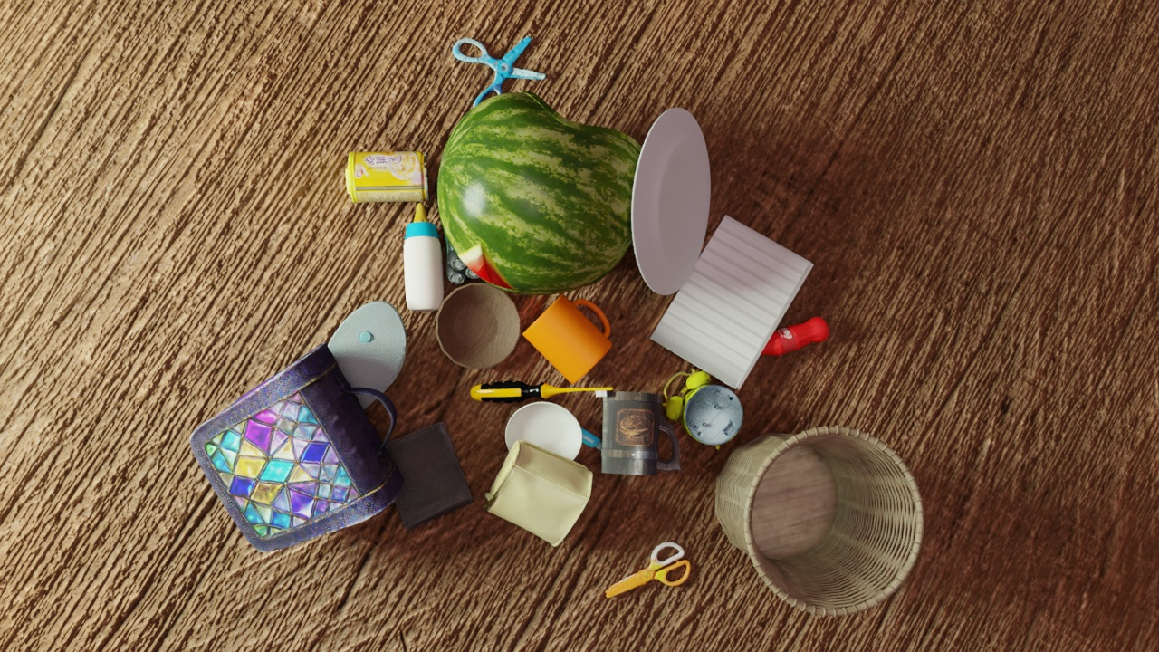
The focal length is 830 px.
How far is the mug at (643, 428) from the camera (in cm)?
112.4
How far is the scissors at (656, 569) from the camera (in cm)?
115.3
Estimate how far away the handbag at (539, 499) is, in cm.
110.3
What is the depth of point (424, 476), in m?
1.101
